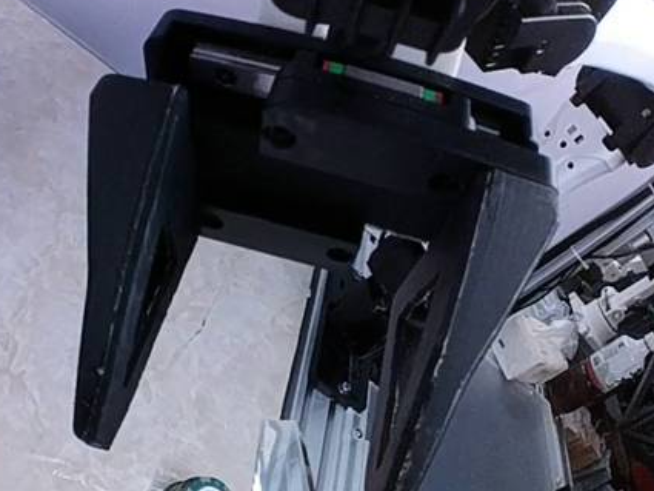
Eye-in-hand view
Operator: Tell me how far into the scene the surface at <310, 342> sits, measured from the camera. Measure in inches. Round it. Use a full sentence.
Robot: The distance from the camera to the surface at <310, 342> is 21 in.
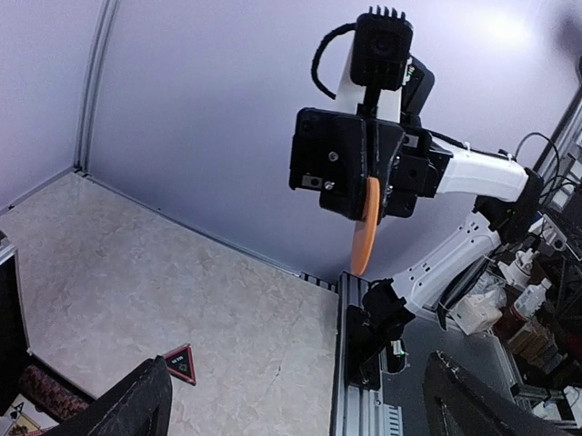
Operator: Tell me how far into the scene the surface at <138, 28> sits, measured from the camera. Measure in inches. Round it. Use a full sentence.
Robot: The distance from the camera to the surface at <138, 28> is 22 in.
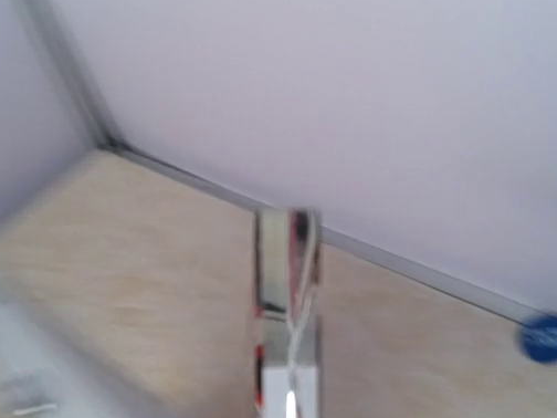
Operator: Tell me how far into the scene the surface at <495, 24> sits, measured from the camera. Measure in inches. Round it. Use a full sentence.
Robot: The distance from the camera to the surface at <495, 24> is 14 in.
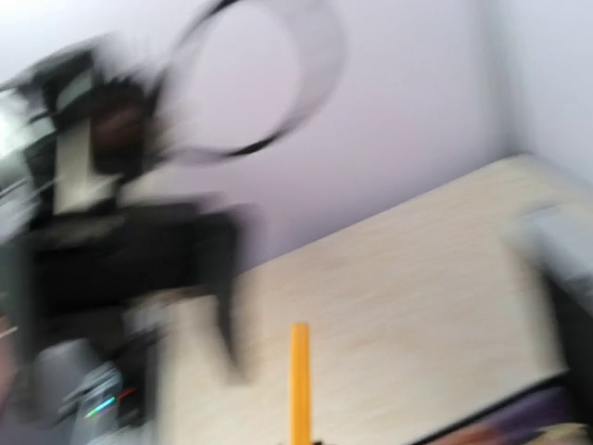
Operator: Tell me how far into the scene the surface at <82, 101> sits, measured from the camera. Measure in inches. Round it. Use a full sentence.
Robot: The distance from the camera to the surface at <82, 101> is 7 in.
